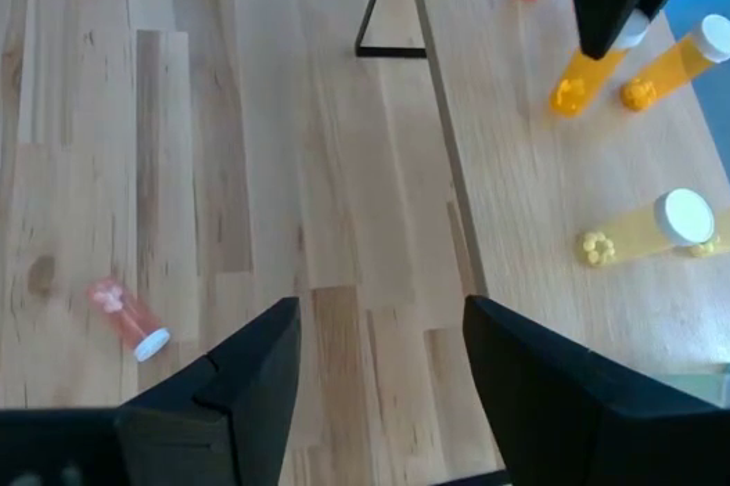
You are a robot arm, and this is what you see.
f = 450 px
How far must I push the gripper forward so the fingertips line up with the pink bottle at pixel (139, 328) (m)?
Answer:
0.189
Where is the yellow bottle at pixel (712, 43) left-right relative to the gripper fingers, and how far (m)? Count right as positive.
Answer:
0.192
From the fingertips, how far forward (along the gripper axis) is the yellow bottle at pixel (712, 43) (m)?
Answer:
0.173
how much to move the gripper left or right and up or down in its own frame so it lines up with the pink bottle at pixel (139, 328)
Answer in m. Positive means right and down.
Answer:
-0.164, 0.123
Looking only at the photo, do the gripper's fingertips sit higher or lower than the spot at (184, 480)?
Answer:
higher
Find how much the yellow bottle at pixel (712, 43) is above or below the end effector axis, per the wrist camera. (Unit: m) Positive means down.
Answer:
-0.070
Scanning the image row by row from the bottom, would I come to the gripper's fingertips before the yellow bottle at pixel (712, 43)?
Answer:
yes
